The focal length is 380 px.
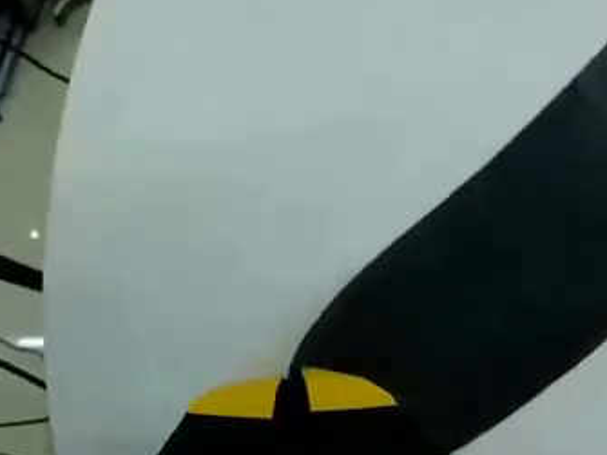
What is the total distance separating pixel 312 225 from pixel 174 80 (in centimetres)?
13.4

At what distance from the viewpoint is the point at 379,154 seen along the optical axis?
190 millimetres

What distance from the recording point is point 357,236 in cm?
17.8

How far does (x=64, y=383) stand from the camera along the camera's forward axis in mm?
171

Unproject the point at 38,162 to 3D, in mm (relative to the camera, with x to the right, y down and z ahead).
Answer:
(-1001, -230, 1194)

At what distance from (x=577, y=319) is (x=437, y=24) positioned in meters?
0.192

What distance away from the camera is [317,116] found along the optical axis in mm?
201

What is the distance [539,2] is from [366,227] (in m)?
0.224

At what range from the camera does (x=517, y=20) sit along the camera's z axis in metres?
0.208

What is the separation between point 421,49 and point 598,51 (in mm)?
143

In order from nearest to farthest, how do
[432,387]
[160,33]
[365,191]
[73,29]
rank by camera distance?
[432,387] < [365,191] < [160,33] < [73,29]

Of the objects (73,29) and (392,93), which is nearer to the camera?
(392,93)

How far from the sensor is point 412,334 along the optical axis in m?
0.143

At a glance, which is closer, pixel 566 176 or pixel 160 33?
pixel 566 176

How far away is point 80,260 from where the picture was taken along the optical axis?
0.193 metres

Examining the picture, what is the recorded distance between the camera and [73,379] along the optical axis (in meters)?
0.171

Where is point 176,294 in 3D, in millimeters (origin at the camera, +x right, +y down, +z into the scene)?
(-62, 34, 180)
